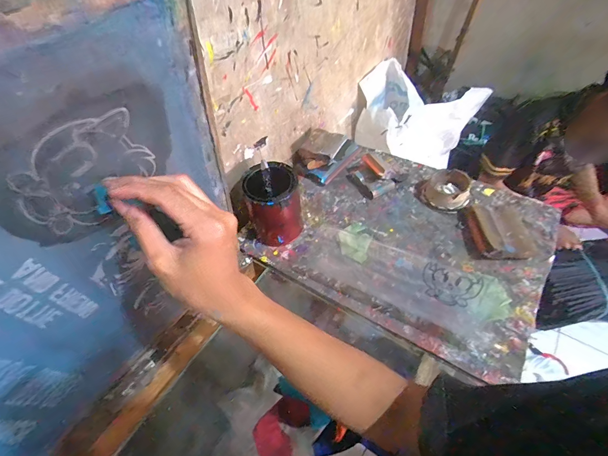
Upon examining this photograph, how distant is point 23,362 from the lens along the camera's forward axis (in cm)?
28.2

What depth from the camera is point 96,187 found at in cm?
25.0

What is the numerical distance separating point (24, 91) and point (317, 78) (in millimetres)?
632

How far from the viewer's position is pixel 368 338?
52.1 centimetres

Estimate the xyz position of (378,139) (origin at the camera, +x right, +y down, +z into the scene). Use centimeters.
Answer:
(22.2, -26.3, 92.2)

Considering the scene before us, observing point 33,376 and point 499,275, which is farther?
point 499,275

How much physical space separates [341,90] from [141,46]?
687 mm

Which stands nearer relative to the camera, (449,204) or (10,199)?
(10,199)

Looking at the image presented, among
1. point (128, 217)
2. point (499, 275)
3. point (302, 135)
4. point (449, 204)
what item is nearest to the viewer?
point (128, 217)

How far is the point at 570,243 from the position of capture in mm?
1056

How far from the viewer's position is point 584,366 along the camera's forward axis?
3.309 feet

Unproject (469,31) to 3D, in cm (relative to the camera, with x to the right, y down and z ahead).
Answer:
(79.9, -94.8, 149.9)

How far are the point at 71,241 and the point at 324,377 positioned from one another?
26.7 cm

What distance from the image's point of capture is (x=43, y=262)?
0.811 feet

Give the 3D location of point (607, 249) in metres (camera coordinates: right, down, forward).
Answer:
(0.998, 0.072, 1.022)

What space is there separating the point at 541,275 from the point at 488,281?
94mm

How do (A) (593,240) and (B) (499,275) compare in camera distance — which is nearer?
(B) (499,275)

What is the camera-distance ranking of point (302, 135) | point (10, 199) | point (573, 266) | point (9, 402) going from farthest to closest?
point (573, 266) > point (302, 135) > point (9, 402) > point (10, 199)

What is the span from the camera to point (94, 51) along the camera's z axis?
0.654 feet

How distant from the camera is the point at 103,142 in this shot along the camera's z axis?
0.238m

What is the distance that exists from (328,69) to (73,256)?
0.667 meters

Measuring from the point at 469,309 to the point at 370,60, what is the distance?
0.722 metres

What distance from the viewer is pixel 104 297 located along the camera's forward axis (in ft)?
1.075
